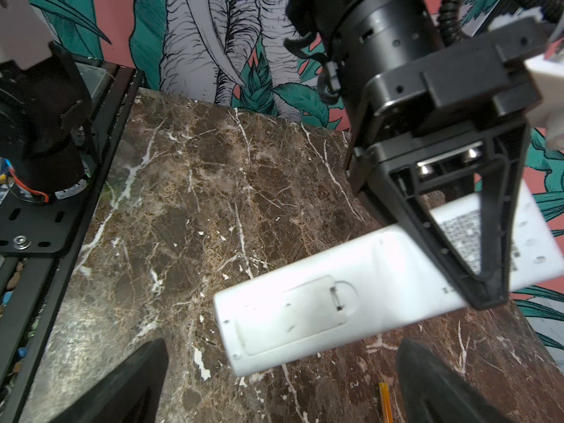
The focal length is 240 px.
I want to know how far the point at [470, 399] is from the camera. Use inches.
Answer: 2.4 in
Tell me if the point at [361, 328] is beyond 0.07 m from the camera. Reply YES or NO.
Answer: YES
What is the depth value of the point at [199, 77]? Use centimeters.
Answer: 54.3 cm
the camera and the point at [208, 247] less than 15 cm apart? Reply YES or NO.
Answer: NO
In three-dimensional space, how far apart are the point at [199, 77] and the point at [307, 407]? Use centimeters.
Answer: 60.3 cm
